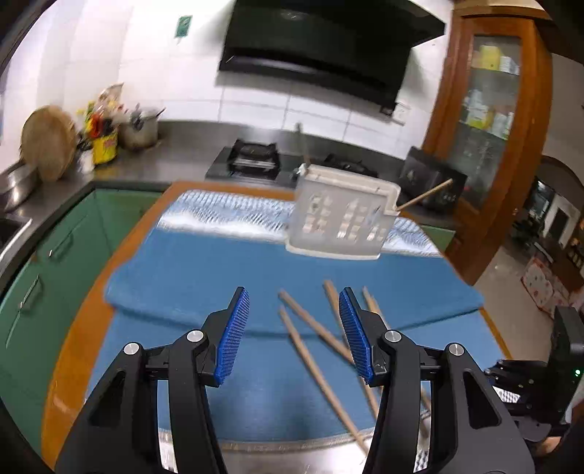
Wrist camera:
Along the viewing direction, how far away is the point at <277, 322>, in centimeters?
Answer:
27.0 cm.
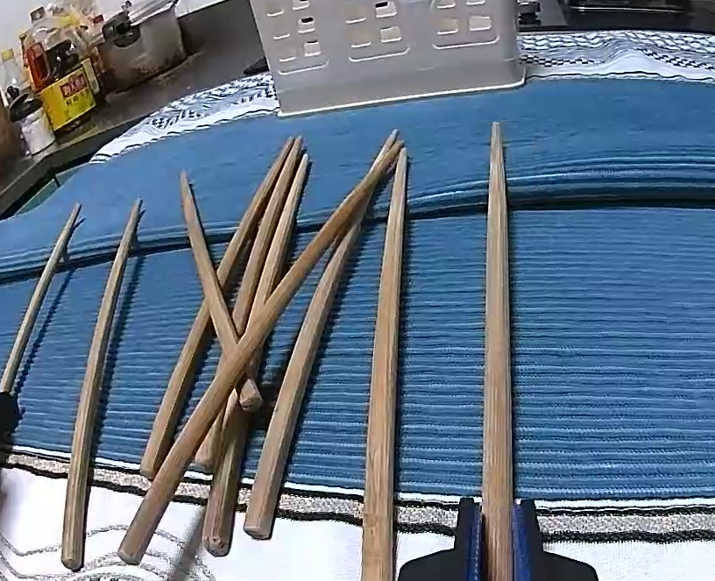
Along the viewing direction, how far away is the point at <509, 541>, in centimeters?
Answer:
11.0 cm.
